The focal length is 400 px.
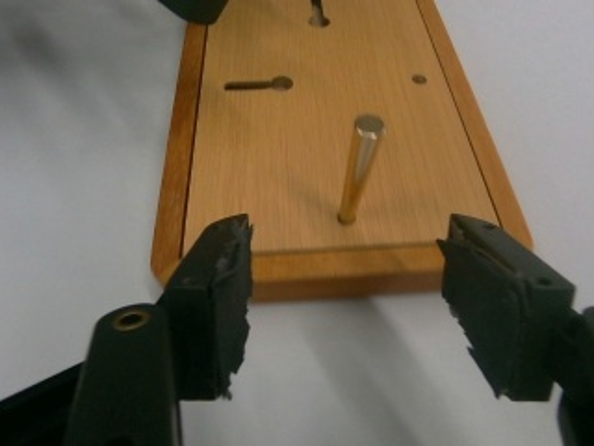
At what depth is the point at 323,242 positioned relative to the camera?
0.420ft

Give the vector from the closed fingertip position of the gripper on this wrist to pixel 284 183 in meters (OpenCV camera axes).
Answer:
(-0.018, -0.020, 0.029)

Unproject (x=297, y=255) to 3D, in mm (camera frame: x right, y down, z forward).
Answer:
(0, 10, 126)

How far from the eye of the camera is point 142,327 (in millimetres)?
65

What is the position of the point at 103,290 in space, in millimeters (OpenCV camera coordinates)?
(-67, 24, 143)

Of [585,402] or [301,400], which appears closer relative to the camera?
[585,402]

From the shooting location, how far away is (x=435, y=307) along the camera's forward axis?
0.137 m

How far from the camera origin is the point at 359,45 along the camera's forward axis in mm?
182

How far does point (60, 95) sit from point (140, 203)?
0.078 metres

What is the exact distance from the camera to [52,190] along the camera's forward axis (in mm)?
165

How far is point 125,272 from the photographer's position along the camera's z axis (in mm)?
146

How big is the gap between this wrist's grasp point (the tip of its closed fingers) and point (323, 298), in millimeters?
32

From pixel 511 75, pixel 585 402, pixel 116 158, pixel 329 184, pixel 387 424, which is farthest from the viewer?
pixel 511 75

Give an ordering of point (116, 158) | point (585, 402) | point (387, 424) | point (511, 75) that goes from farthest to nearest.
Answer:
1. point (511, 75)
2. point (116, 158)
3. point (387, 424)
4. point (585, 402)

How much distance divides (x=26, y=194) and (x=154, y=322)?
0.132 meters

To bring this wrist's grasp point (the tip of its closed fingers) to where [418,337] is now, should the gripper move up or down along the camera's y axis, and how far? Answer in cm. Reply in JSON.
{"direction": "down", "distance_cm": 3.1}

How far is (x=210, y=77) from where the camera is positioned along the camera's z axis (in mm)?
173

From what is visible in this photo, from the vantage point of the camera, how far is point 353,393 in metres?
0.124

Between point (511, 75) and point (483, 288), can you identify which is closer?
point (483, 288)

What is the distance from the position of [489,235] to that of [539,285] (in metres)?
0.020

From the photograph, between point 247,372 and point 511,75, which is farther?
point 511,75

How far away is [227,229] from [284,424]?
6.6 centimetres

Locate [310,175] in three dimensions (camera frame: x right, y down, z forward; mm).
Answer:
(5, -17, 143)

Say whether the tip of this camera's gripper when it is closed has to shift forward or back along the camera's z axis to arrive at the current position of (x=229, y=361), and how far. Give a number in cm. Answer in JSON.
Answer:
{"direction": "back", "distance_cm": 3.5}

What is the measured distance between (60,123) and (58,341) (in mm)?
100

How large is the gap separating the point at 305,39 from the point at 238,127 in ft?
0.201

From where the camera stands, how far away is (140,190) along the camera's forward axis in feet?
0.540
